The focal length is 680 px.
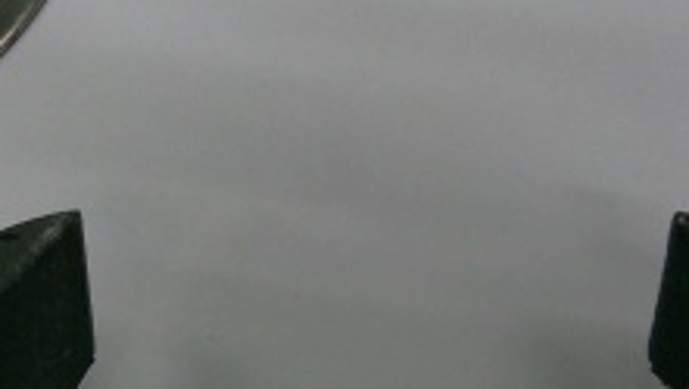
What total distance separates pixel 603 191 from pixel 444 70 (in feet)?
0.126

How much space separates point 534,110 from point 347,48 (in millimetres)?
39

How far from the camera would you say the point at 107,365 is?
107 mm

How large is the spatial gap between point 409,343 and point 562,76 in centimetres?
6.4

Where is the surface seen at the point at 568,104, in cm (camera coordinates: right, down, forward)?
(4.4, -1.8, 13.5)

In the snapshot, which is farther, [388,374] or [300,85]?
[300,85]

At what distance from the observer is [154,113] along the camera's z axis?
0.427 ft

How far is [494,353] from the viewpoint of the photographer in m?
0.111

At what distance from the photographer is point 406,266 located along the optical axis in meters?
0.118

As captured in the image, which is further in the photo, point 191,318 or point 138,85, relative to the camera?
point 138,85

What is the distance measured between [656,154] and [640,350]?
0.039m

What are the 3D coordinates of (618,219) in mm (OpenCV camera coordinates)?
(49, 4, 124)

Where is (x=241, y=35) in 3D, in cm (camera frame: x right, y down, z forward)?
(-2.1, -3.3, 14.0)

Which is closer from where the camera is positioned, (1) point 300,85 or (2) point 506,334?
(2) point 506,334

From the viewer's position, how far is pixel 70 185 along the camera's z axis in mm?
122

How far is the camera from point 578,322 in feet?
0.375

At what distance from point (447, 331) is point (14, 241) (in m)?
0.069

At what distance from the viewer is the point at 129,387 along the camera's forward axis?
10.6 centimetres

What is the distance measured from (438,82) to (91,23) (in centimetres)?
7.3

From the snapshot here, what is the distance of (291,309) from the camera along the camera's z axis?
0.371 ft

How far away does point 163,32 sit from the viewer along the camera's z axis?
14.0cm
